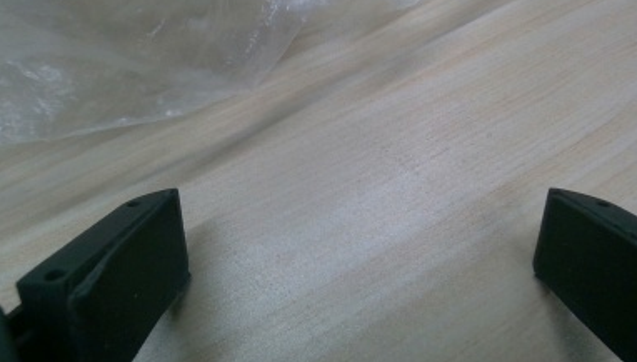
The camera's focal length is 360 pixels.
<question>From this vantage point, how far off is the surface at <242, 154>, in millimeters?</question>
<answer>121 millimeters.</answer>
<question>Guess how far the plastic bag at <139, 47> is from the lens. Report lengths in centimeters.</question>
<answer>13.9 centimeters.</answer>
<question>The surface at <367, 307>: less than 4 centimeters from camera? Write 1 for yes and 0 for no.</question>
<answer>0</answer>
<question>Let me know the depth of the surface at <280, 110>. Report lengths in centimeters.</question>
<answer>12.9 centimeters.</answer>
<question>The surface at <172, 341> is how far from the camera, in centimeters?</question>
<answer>9.6 centimeters.</answer>
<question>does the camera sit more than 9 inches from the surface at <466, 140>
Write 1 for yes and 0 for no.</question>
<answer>0</answer>
